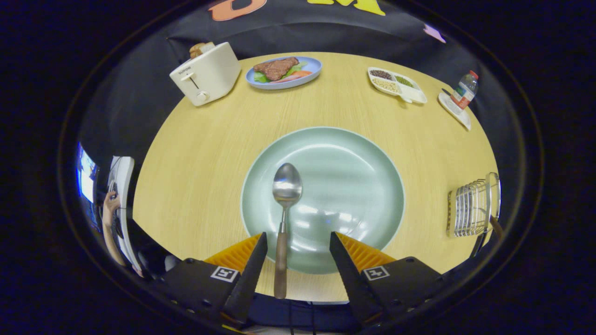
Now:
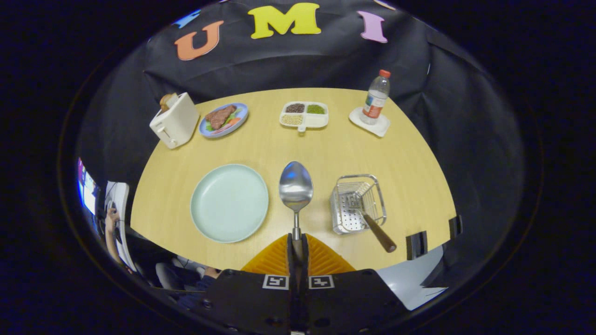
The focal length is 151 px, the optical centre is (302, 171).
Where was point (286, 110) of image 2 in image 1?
[372, 73]
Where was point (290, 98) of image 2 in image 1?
[365, 64]
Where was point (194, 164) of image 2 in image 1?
[239, 125]
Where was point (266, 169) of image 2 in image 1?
[377, 143]
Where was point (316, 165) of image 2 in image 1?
[431, 150]
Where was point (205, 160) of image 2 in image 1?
[261, 120]
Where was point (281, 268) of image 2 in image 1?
on the gripper
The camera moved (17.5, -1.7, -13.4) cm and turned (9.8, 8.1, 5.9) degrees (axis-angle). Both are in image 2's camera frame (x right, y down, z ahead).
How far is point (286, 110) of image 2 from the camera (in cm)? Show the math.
Match in image 1: (372, 73)
Lens distortion: too large to triangulate
Depth by eye ≈ 50.2 cm
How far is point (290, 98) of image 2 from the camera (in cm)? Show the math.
Match in image 1: (365, 64)
Lens distortion: too large to triangulate
Depth by eye ≈ 58.0 cm
